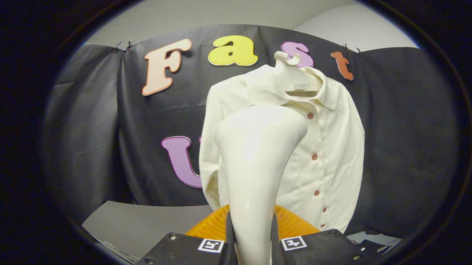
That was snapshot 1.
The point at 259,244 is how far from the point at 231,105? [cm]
About 24.9 cm, straight-line.
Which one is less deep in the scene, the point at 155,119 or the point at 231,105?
The point at 231,105 is in front.
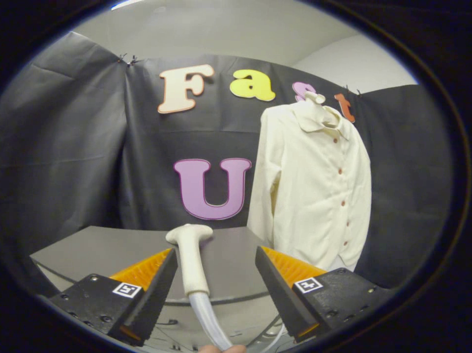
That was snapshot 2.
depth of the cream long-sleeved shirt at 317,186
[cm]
Looks like 35.1 cm.
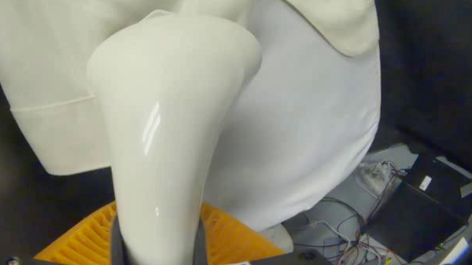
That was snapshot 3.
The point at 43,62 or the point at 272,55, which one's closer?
The point at 43,62 is closer.
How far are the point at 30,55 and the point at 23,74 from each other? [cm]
Around 1.6 cm, point to point.
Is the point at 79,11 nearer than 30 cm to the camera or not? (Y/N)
Y
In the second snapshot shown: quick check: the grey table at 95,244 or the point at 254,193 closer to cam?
The grey table at 95,244 is nearer the lens.
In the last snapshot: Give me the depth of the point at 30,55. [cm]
I'd estimate 11.6 cm.
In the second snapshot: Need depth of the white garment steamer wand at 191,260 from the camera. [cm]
The white garment steamer wand at 191,260 sits about 20.3 cm away.
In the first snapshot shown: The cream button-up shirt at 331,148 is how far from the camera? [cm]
Somewhere near 26.5 cm.
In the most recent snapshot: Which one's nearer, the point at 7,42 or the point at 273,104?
The closer one is the point at 7,42.
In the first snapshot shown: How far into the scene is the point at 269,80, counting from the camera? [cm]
It's 26.2 cm away.
